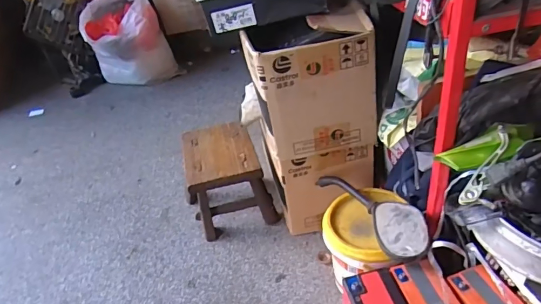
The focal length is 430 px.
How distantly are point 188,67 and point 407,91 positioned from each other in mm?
1304

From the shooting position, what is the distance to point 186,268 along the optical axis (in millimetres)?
986

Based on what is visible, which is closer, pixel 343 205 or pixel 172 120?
pixel 343 205

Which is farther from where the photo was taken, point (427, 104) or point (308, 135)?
point (308, 135)

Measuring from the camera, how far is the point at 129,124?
5.069 ft

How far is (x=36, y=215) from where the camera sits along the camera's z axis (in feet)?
3.864

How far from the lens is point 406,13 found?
24.47 inches

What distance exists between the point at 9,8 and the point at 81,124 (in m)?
0.623

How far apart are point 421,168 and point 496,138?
0.501ft

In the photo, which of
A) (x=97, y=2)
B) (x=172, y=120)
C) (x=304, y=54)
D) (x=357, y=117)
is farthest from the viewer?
(x=97, y=2)

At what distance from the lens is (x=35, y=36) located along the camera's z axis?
160.5cm

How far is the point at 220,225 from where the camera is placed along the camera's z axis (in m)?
1.081

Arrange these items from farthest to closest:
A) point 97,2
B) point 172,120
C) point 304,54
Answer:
point 97,2 > point 172,120 > point 304,54

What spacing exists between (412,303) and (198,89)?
122.4 centimetres

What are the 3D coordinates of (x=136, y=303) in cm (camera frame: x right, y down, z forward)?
(-28.5, 32.4, 92.4)

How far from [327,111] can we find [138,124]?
93.5cm

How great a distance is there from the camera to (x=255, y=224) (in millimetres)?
1074

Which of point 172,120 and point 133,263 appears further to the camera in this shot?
point 172,120

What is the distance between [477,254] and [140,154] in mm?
1032

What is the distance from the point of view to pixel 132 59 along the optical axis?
1.668 meters

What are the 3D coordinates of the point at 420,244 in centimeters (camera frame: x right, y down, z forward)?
(24.3, 15.0, 70.1)

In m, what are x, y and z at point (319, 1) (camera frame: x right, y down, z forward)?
(0.091, -0.276, 0.796)

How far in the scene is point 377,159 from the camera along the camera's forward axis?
983 mm
